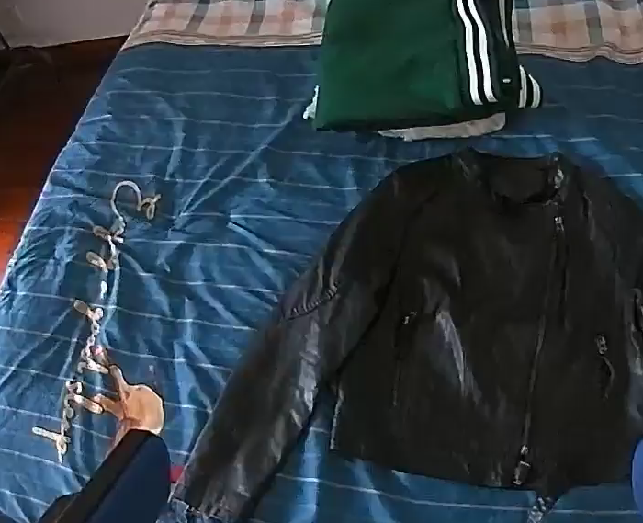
[request] need distance the spot at pixel 66,202 to the spot at pixel 39,94
[millimeters] Roughly is fine. Tell me briefly.
[reply] Somewhere around 1051 mm.
[request] Compute the depth of the spot at pixel 136,106 in camera coordinates. [millimeters] Roughly is fine. Tell me briefly.
[reply] 856 mm from the camera.
[request] Is it the case that the spot at pixel 360,230 is closer to the camera than the spot at pixel 39,94? Reply YES or NO.
[reply] YES.
[request] Please give distance of the spot at pixel 506,195 from the spot at pixel 136,106. [millimeters] Roughly is fine. Tell me briefly.
[reply] 585 mm
[request] What's the range from the camera to the spot at pixel 448,315 in millimeters? Roughly is fine. Tell me briefly.
[reply] 586 mm.
[request] How far from the camera would you say the spot at pixel 506,195 is in millimeters? Roughly is fine. Tell me briefly.
[reply] It's about 657 mm away.
